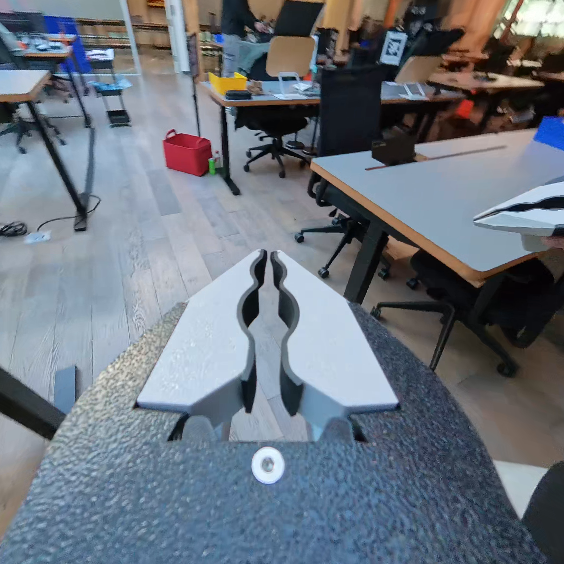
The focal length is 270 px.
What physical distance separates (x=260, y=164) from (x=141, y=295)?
2064 mm

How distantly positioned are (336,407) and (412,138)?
1.472 metres

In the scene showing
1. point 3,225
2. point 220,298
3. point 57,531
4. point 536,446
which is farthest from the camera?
point 3,225

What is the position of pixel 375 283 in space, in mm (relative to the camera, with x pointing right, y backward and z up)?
(583, -1713, -6)

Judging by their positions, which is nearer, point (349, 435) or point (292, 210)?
point (349, 435)

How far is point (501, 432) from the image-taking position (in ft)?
3.779

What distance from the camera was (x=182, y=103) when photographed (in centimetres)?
455.9

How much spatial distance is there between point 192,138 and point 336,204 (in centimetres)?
200.7

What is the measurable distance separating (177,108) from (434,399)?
540.1 cm

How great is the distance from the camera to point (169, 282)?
1.591 m

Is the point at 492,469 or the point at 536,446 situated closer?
the point at 492,469

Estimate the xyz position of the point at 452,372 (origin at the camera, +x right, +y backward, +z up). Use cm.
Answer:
(81.5, -133.0, -42.8)

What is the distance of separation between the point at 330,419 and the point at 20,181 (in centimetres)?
338.8

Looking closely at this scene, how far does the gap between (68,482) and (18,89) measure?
213.3cm

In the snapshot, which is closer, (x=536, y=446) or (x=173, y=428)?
(x=173, y=428)

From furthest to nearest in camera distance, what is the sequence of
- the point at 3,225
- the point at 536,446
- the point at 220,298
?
the point at 3,225
the point at 536,446
the point at 220,298

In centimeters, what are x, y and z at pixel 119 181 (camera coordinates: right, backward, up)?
(-153.0, -243.4, 94.7)

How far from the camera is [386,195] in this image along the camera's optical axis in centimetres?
91.5

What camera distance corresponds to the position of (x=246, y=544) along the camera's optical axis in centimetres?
4.1

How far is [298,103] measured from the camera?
200.2 centimetres

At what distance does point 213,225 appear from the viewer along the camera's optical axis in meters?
2.046

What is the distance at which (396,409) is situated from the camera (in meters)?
0.065

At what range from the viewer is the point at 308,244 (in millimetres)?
1971
